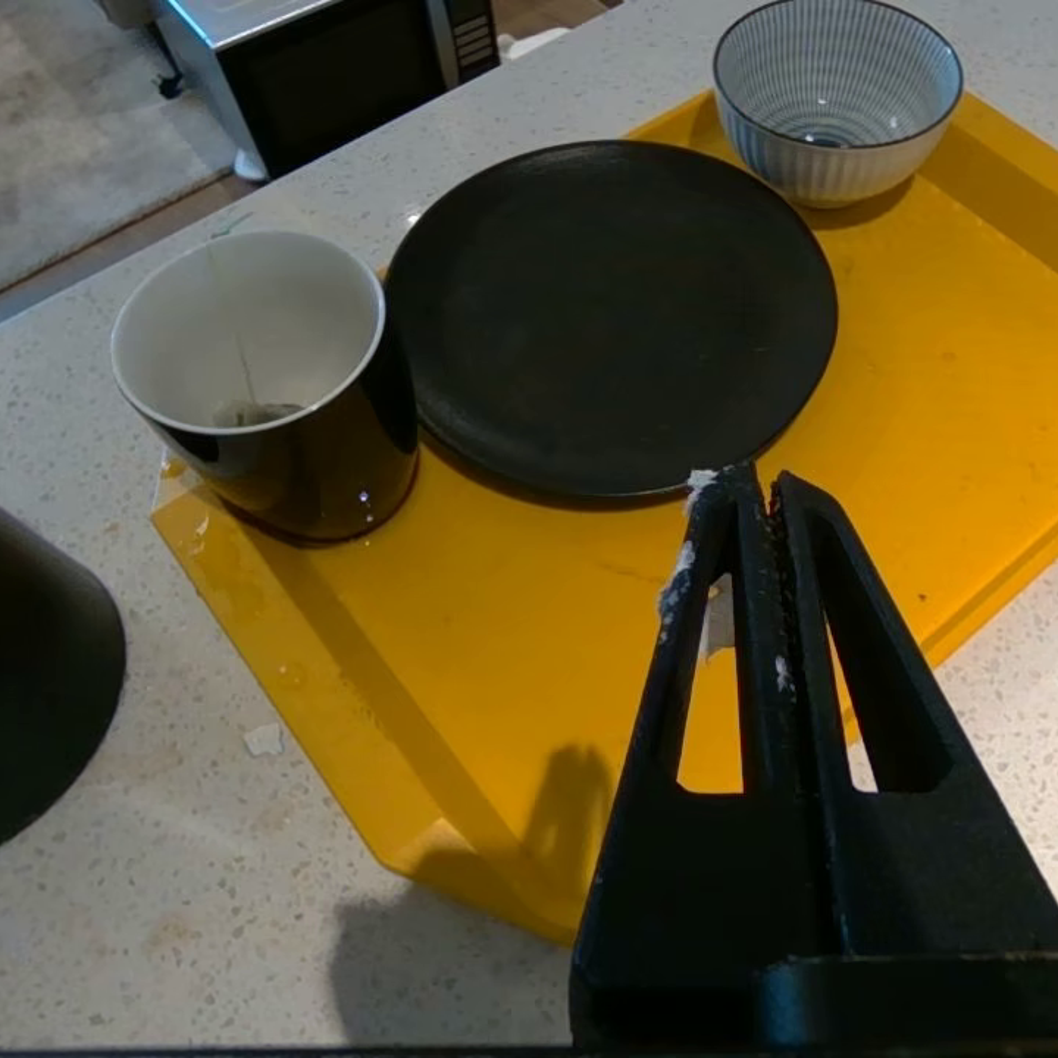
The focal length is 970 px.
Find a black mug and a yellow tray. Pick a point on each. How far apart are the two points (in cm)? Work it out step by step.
Black mug: at (260, 369), depth ≈ 36.6 cm
Yellow tray: at (444, 641), depth ≈ 36.7 cm
Offset across the image ≈ 12.4 cm
Depth offset = 36.7 - 36.6 = 0.1 cm
Straight-line distance = √(offset across the image² + depth offset²) = √(12.4² + 0.1²) = 12.4 cm
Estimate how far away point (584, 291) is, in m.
0.445
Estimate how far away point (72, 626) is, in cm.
32.8
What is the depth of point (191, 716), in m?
0.352
